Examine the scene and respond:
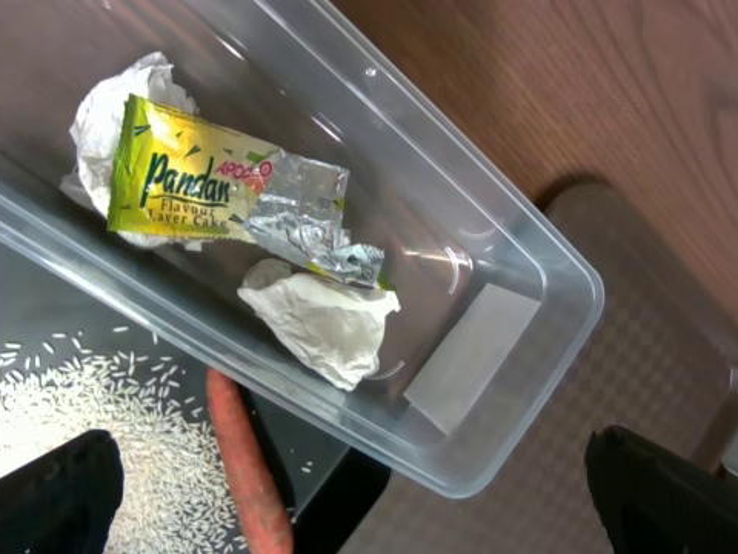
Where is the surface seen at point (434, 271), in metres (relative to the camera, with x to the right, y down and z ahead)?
(0.042, -0.004, 0.327)

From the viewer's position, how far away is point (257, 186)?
24.3cm

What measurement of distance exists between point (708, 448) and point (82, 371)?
1.690 feet

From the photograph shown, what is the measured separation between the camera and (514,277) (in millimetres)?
300

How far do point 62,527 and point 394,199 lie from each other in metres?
0.256

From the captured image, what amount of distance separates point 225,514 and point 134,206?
19.5 cm

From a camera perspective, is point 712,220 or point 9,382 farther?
point 712,220

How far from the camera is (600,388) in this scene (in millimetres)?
402

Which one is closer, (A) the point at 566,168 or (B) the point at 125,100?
(B) the point at 125,100

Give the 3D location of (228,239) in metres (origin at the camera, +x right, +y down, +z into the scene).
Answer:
(-0.076, -0.020, 0.268)

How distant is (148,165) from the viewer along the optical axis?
209mm

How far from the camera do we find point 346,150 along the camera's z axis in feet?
0.959

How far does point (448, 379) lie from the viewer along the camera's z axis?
0.999 feet

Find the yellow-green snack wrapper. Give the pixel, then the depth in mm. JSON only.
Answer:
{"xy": [188, 177], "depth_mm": 221}

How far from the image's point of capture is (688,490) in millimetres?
71

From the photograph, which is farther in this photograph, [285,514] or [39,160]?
[285,514]

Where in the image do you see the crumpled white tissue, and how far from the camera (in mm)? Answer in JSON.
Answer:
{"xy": [317, 316], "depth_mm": 261}

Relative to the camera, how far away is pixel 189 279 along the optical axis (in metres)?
0.266

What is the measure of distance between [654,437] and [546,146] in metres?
0.274
